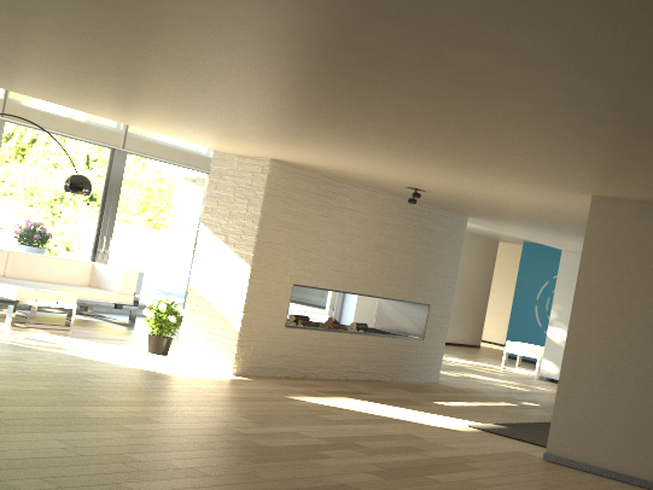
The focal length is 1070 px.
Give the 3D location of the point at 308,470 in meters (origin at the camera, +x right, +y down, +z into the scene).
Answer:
(-0.10, 1.22, 5.79)

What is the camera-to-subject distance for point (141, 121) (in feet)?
27.1

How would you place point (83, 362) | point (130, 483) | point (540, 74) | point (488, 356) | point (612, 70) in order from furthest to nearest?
1. point (488, 356)
2. point (83, 362)
3. point (130, 483)
4. point (540, 74)
5. point (612, 70)

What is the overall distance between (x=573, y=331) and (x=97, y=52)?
4.15 meters

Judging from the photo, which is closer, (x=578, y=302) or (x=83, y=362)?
(x=578, y=302)

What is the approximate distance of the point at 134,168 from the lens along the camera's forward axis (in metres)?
13.7

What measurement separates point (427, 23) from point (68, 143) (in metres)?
9.86

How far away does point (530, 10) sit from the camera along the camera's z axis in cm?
316

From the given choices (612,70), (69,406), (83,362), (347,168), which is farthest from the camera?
(347,168)

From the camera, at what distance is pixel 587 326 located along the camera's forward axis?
7.75 metres

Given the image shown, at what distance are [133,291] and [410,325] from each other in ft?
10.5

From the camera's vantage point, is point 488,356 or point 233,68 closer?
point 233,68

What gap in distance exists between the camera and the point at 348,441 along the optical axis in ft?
23.0

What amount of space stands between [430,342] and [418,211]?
1.59 meters

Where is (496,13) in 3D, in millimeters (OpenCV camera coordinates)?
(514, -699, 3268)

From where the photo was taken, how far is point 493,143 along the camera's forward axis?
6054 millimetres

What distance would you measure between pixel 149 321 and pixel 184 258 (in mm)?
4765

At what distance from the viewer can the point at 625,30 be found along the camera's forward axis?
3.21m

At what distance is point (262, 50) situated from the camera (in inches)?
177

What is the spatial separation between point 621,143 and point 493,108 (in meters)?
0.77

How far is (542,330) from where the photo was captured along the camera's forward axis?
19.7 m

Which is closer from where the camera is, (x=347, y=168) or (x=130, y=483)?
(x=130, y=483)

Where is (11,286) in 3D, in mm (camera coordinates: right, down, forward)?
(-3020, 399, 10147)
